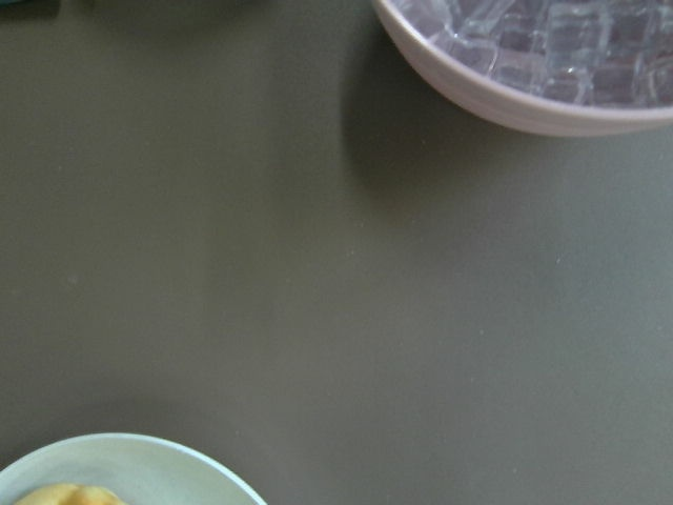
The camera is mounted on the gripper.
The distance separating the surface at (569, 277) and the surface at (532, 287) is roughly 0.8 inches.
The z-distance from the camera to the surface at (263, 364) is 10.3 inches.
The estimated depth of the surface at (401, 190) from the camera is 10.4 inches.
The distance between the lens and the surface at (490, 436) is 9.7 inches.
From the surface at (401, 190) to the surface at (362, 402) it is 4.5 inches.
From where the picture was taken, the surface at (532, 287) is about 9.9 inches away.
The z-distance from the camera to the surface at (362, 402) is 10.0 inches.
